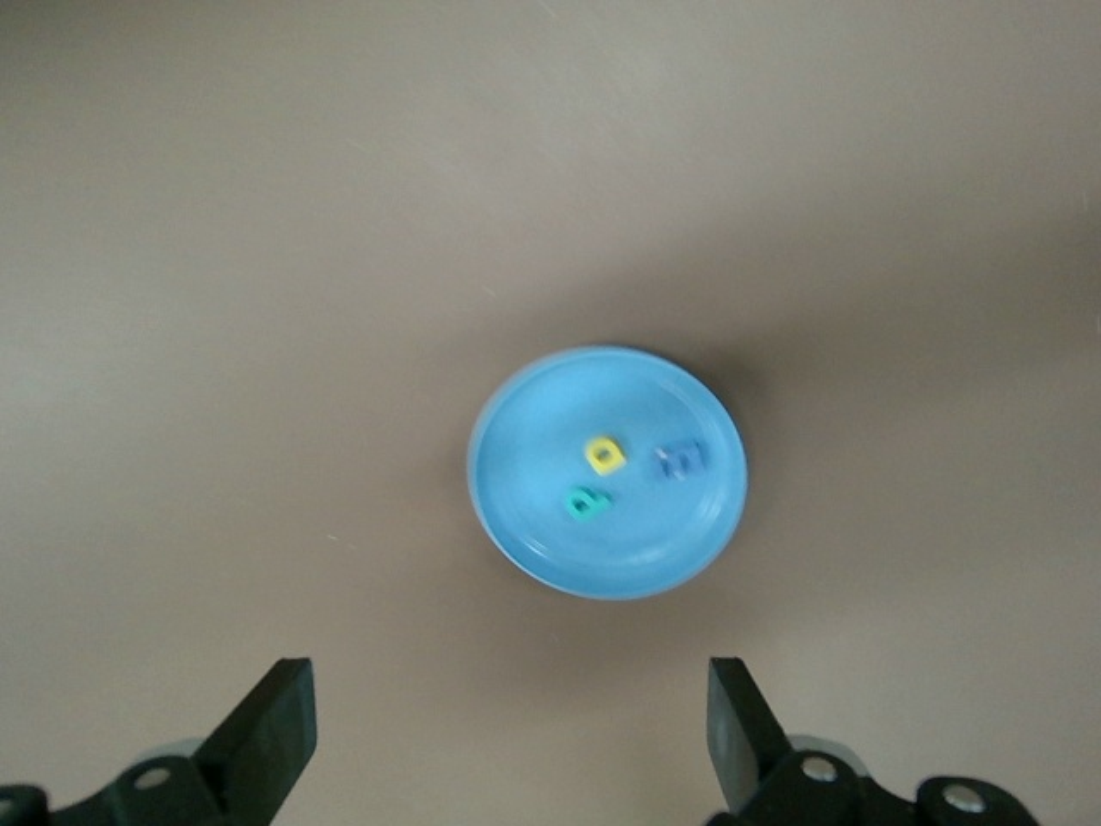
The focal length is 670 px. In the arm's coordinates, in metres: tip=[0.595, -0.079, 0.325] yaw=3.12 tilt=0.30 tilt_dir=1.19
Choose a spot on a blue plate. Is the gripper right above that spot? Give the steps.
Blue plate: pixel (534, 534)
Going straight down, the gripper lands at: (588, 350)
Gap right in the picture ~ -0.043 m
Gap up in the picture ~ -0.150 m
Picture right, in the arm's axes = (cos(yaw), sin(yaw)) = (cos(3.12), sin(3.12)) = (-1.000, 0.022)
Picture up, in the arm's axes = (-sin(yaw), cos(yaw)) = (-0.022, -1.000)
Move = gap right * picture right + gap up * picture up = -0.043 * (-1.000, 0.022) + (-0.150) * (-0.022, -1.000) = (0.046, 0.149) m
Goal = tip + move = (0.595, -0.079) + (0.046, 0.149) = (0.641, 0.070) m
Length of the move = sqrt(0.046**2 + 0.149**2) = 0.156 m
Lined up (within 0.02 m)? 0.156 >= 0.02, so no
